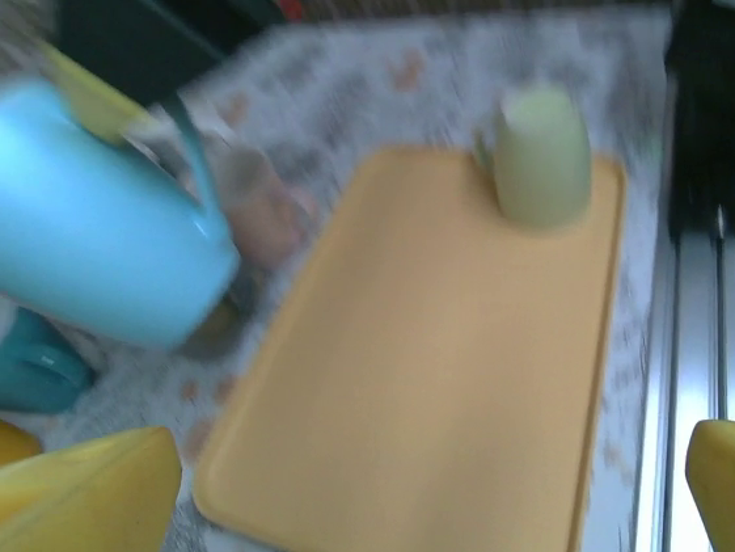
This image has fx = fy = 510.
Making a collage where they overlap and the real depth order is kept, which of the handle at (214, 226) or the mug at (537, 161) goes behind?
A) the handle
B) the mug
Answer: B) the mug
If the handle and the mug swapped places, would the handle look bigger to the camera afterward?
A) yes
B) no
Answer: B) no
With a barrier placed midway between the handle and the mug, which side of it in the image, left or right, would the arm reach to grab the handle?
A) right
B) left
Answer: B) left
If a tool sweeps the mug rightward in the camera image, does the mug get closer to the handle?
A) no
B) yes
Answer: A) no
